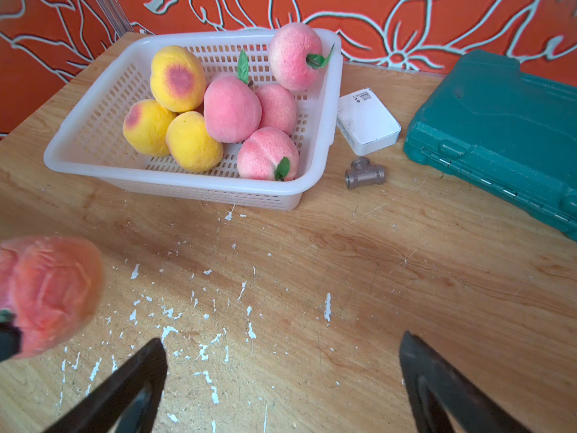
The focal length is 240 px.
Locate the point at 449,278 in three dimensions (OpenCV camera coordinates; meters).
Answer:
(0.178, 0.064, 0.275)

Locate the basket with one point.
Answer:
(207, 188)

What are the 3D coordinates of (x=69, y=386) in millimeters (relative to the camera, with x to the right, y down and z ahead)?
(-244, 176, 266)

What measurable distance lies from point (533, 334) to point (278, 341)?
0.824 ft

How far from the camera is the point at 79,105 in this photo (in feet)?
1.093

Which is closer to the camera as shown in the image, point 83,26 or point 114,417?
point 114,417

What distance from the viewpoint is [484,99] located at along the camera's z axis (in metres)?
0.316

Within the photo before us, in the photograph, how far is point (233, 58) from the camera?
39.1 centimetres

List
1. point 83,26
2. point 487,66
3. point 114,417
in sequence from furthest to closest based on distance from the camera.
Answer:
point 83,26 > point 487,66 > point 114,417

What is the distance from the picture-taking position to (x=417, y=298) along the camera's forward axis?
26.9 centimetres

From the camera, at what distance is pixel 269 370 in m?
0.253

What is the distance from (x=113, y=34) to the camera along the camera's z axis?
2.178 ft

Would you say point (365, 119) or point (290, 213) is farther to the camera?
point (365, 119)

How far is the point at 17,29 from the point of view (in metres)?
0.503

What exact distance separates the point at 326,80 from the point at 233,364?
1.074 ft

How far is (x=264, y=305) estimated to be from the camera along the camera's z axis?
11.13 inches

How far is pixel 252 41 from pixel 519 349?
47.8cm

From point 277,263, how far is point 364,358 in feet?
0.432
